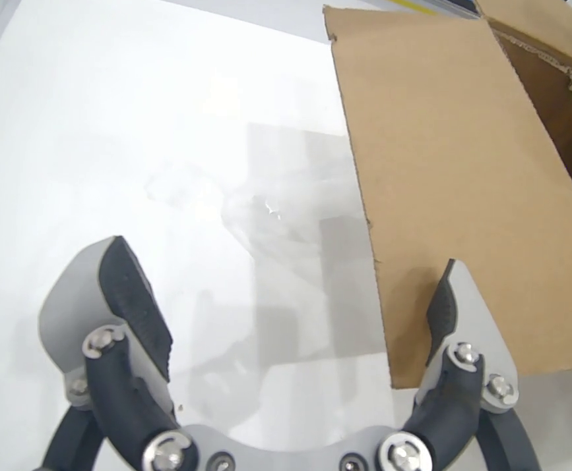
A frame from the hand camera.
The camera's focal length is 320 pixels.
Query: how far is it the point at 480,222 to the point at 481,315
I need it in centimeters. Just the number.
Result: 6.5
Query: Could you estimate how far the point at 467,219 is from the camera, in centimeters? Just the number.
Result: 14.2
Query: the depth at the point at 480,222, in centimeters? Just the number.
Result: 14.3
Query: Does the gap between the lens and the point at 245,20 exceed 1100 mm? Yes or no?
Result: Yes.
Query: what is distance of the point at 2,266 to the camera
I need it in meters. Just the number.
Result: 0.199
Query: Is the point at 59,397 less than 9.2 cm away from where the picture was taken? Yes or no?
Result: No.
